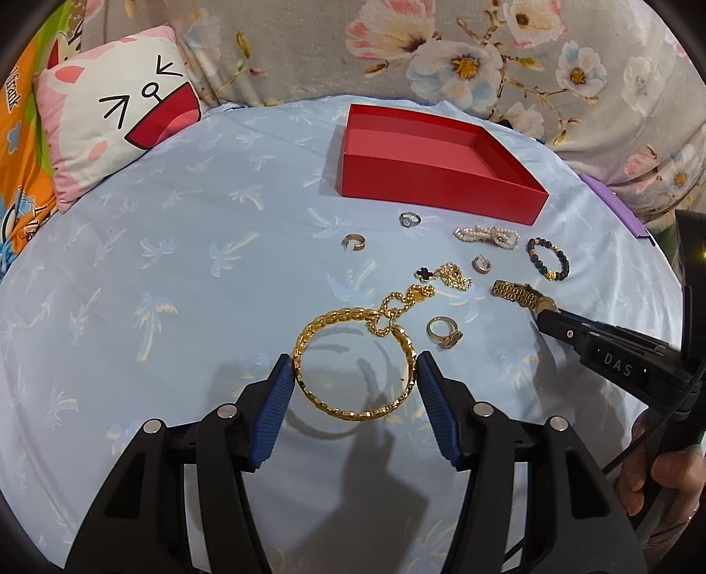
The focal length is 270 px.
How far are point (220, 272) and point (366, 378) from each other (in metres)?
0.131

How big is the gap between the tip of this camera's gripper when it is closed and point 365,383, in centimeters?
2.7

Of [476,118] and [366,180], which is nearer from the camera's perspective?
[366,180]

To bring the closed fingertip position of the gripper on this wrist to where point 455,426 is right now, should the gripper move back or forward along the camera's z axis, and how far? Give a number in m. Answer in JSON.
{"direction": "back", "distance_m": 0.061}

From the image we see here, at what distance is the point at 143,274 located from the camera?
0.588 ft

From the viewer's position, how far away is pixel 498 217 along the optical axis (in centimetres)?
27.7

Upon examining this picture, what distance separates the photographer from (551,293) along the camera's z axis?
0.208 m

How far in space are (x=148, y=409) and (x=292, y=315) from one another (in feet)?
0.376

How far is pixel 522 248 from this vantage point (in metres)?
0.248

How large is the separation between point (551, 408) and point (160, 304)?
289 millimetres

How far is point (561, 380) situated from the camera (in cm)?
15.0

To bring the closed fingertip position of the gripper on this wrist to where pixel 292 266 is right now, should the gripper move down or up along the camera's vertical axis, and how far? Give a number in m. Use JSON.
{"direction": "up", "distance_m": 0.050}

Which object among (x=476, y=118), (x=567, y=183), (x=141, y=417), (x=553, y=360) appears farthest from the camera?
(x=476, y=118)

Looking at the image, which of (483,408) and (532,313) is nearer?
(483,408)

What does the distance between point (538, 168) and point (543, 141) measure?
25.0 cm

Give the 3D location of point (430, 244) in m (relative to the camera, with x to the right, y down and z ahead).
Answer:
(0.068, -0.038, 0.233)

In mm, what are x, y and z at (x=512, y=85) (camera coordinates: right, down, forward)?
(375, -472, 422)

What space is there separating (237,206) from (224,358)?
163 millimetres

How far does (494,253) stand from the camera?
0.236 m

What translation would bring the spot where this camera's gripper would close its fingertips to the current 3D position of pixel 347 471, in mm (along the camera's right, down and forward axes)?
(-3, 59, -16)

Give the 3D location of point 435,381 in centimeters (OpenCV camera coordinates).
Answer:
(3.0, 3.5, 9.3)

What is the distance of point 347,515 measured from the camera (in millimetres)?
99

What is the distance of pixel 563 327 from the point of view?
0.482 feet

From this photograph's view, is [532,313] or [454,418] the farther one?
[532,313]

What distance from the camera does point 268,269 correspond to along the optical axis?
19.5cm

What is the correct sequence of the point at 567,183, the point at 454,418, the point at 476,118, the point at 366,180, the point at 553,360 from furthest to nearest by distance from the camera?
the point at 476,118, the point at 567,183, the point at 366,180, the point at 553,360, the point at 454,418

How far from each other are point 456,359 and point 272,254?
15.5cm
